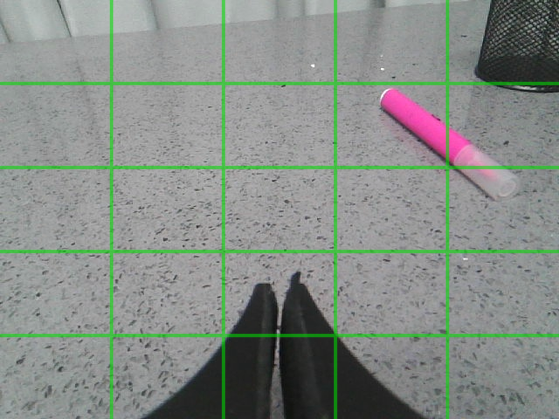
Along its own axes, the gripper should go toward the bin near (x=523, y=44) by 20 cm to the right and 6 cm up.
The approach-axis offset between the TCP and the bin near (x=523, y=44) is 26 cm.
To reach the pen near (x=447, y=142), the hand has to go right.
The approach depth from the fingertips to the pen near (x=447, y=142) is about 15 cm.
